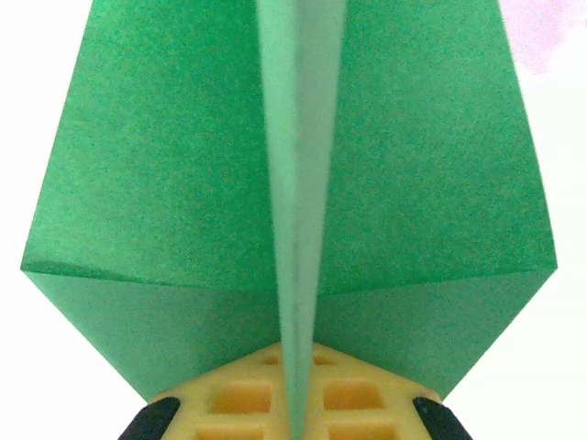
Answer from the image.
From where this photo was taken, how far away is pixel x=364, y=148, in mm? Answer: 76 millimetres
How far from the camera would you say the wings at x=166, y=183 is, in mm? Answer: 73 millimetres
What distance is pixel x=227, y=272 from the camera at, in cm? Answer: 7.1 centimetres
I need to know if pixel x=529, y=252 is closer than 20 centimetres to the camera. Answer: yep
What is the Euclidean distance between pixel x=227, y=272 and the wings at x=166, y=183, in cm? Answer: 2.2 centimetres
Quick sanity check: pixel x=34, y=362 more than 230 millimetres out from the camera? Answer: nope
